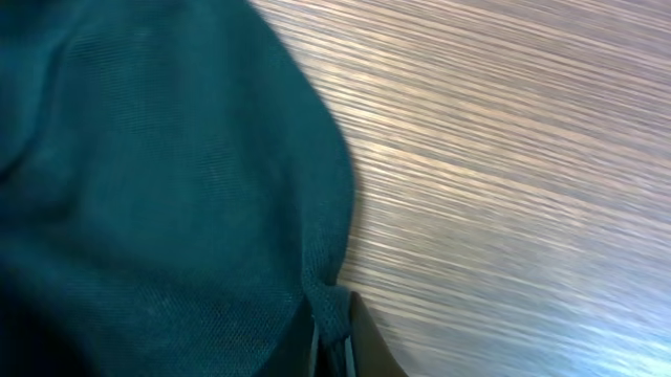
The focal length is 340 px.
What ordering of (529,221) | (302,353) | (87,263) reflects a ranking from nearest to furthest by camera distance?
(302,353)
(87,263)
(529,221)

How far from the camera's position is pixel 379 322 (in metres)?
0.105

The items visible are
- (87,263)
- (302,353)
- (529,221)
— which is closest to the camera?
(302,353)

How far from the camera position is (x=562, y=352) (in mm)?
107

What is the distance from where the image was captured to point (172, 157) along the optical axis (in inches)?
4.11

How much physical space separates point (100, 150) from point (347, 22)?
0.102m

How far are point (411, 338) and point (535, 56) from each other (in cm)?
12.4

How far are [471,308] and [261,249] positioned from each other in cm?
6.9

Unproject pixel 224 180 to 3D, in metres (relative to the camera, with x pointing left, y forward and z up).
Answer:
(0.033, 0.102, 0.003)

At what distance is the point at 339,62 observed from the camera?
13.2 cm

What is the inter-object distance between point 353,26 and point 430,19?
0.033 meters

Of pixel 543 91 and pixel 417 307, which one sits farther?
pixel 543 91

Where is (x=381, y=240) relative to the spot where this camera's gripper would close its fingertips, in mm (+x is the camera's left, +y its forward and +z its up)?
(-16, 18, 17)

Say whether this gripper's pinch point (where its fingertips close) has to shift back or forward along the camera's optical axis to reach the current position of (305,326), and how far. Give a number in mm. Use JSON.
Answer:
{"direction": "back", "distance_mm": 22}

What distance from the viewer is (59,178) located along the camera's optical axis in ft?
0.332

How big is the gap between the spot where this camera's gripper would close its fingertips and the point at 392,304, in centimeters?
2.2

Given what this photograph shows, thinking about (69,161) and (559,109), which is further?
(559,109)

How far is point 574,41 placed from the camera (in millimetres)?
145

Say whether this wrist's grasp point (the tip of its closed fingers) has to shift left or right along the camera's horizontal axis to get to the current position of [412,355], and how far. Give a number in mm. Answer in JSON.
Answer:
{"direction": "right", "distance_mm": 24}

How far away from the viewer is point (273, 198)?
10.1 centimetres

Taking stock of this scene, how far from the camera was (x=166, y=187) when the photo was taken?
0.335ft

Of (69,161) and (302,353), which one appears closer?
(302,353)

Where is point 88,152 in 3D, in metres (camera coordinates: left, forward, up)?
(0.076, 0.104, 0.011)

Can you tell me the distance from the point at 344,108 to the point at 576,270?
0.099m

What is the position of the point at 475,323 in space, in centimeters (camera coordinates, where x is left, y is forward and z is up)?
(-4.4, 10.7, -4.2)

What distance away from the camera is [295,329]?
0.233 feet

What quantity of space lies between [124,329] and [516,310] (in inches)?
4.64
